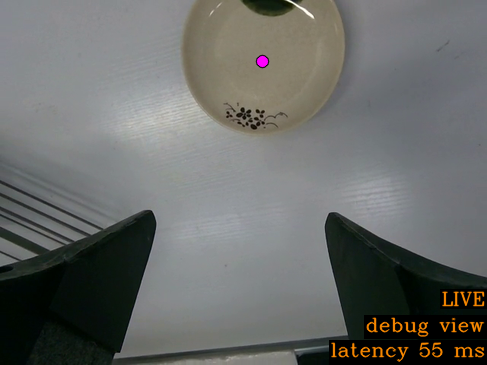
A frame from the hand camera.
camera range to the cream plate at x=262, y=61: 0.297 metres
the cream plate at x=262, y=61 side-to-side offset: 0.022 metres to the right
